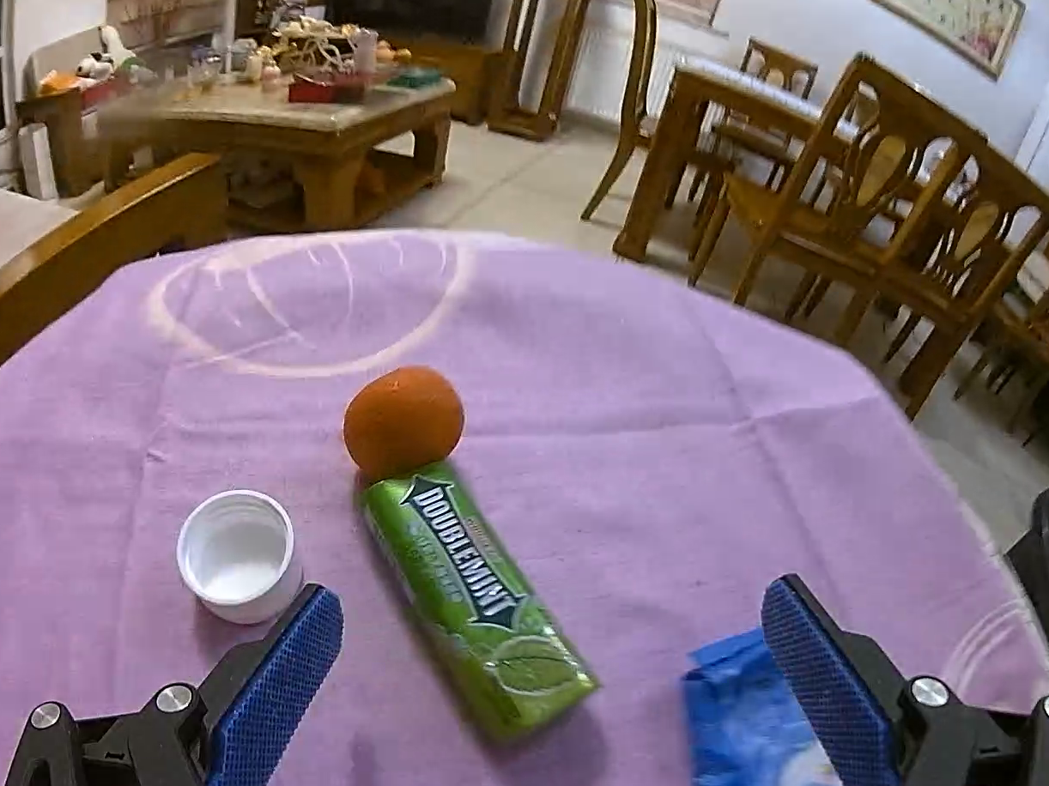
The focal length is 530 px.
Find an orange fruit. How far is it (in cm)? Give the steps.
Position in the image: (403, 420)
Edges: (346, 446), (459, 396)
Size in pixels = √((459 - 346)² + (446 - 396)²) = 124 px
Real size ≈ 3.6 cm
Depth = focal length × real size / size in pixels = 530 × 3.6 / 124 = 15.4 cm
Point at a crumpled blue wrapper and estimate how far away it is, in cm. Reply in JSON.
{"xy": [762, 768], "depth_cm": 12.5}
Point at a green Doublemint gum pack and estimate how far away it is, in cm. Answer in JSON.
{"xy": [475, 596], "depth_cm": 12.6}
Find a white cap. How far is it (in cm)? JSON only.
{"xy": [239, 555], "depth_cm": 13.6}
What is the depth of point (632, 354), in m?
0.228
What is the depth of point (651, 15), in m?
1.489
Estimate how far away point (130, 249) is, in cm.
59.4
